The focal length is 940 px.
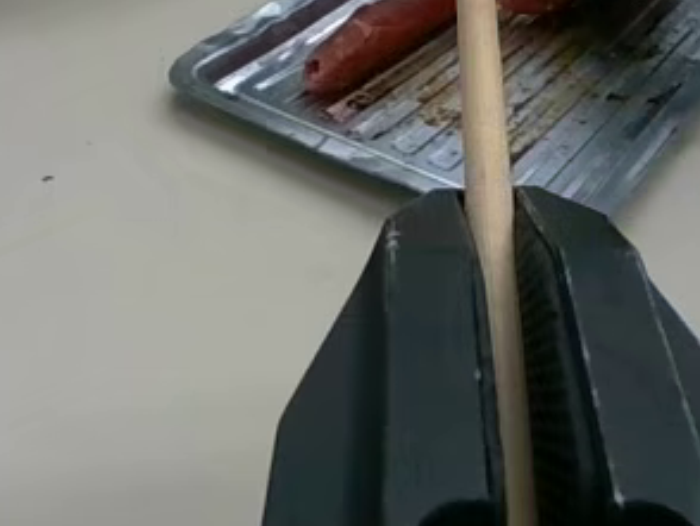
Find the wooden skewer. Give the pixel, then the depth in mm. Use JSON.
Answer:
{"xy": [475, 89], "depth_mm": 110}

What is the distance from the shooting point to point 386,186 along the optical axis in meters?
0.258

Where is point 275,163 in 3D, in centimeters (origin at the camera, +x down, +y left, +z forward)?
(-2.9, 2.1, 26.5)

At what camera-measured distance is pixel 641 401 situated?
6.5 cm

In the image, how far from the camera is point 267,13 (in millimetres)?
316

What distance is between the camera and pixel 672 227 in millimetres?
252

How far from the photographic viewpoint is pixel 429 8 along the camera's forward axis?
31.2 centimetres

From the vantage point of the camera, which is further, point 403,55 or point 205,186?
point 403,55

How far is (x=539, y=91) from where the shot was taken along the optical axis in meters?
0.295

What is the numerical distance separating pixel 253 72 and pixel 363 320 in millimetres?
232

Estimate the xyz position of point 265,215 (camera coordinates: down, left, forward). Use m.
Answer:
(-0.013, 0.022, 0.248)

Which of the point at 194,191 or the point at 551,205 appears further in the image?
the point at 194,191

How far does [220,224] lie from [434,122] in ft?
0.247

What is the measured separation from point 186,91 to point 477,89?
0.183 meters

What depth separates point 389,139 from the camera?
27.2 cm

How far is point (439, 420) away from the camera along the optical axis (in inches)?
2.56

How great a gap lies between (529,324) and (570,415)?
15 millimetres

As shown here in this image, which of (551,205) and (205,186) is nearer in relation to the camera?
(551,205)
